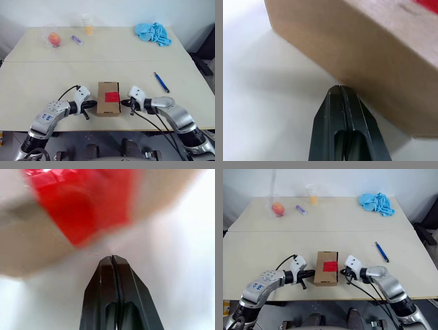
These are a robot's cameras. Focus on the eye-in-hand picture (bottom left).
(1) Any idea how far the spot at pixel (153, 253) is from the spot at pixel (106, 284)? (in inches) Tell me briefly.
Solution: distance from the spot at pixel (153, 253) to the spot at pixel (106, 284) is roughly 2.1 inches
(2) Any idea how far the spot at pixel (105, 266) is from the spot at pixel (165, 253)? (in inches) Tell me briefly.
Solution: distance from the spot at pixel (105, 266) to the spot at pixel (165, 253) is roughly 2.0 inches
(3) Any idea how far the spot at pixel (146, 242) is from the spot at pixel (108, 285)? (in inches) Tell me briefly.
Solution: distance from the spot at pixel (146, 242) to the spot at pixel (108, 285) is roughly 2.1 inches
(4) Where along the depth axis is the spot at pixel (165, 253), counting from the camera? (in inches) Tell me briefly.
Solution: Relative to the camera, the spot at pixel (165, 253) sits at a depth of 3.9 inches.
